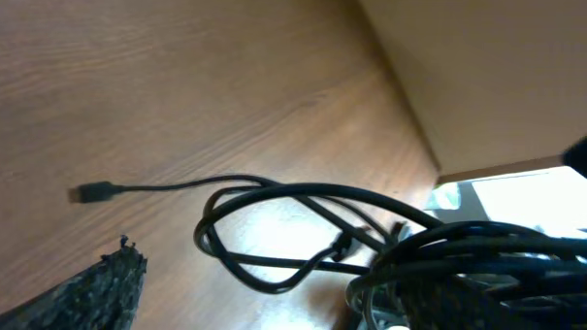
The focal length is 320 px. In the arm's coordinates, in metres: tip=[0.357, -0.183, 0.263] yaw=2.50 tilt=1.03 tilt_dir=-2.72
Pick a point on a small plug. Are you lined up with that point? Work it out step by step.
Small plug: at (96, 192)
Going straight down, the gripper lands at: (88, 277)
Error right in the picture ≈ -0.010 m, ignoring height (the point only appears right of the landing spot because of the viewpoint)
Error up in the picture ≈ 0.080 m
Picture right, in the arm's axes = (cos(yaw), sin(yaw)) = (cos(2.50), sin(2.50)) = (-0.801, 0.598)
Picture up, in the arm's axes = (-sin(yaw), cos(yaw)) = (-0.598, -0.801)
Move = error right * picture right + error up * picture up = -0.010 * (-0.801, 0.598) + 0.080 * (-0.598, -0.801) = (-0.040, -0.070) m
Goal = tip + move = (0.357, -0.183) + (-0.040, -0.070) = (0.317, -0.253) m
Distance to move = sqrt((-0.040)^2 + (-0.070)^2) = 0.081 m
Lined up (within 0.02 m)? 0.081 >= 0.02, so no
